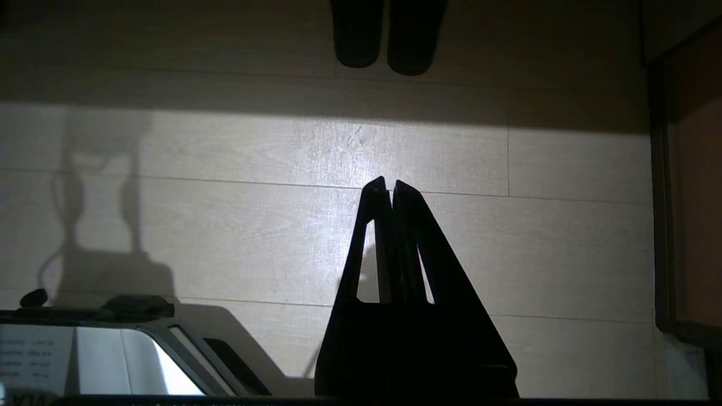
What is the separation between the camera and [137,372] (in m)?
0.346

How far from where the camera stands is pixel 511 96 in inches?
25.23

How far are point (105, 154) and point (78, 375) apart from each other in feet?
1.363

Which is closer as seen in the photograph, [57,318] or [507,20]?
[57,318]

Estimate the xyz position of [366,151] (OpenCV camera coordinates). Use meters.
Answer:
(0.011, -0.092, 0.626)

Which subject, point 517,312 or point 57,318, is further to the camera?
point 517,312

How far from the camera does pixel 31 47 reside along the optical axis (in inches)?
25.66

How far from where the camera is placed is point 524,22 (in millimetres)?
659

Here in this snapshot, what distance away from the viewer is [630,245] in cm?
60.9

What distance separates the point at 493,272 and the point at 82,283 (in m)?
0.684

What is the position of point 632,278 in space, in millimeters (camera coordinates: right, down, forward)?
(459, 124, 602)

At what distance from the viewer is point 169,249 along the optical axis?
0.604m

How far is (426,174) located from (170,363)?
0.454 meters

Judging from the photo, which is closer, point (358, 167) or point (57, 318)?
point (57, 318)

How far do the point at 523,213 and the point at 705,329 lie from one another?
296 millimetres

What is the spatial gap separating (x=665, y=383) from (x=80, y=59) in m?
1.153

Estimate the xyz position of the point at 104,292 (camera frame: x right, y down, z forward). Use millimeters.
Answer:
(-426, 145, 596)

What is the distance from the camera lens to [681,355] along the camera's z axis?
587mm

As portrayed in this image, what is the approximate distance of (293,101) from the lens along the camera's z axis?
25.12 inches

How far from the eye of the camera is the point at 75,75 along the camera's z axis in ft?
2.116

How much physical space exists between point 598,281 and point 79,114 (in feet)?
3.103
